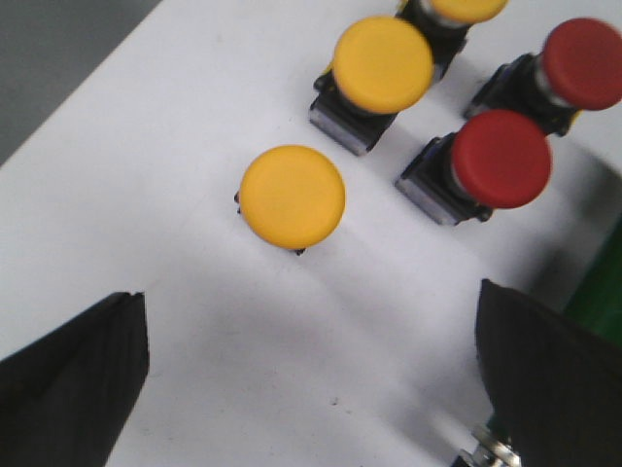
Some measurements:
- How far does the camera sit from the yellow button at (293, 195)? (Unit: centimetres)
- Roughly 17.3 cm
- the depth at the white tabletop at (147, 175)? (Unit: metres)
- Roughly 0.243 m
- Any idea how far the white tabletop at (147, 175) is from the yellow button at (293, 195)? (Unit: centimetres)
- Roughly 10.4 cm
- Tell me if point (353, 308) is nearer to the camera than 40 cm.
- Yes
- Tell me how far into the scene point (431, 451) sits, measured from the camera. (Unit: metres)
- Roughly 0.240 m
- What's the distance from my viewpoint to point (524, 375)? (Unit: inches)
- Roughly 3.4 in
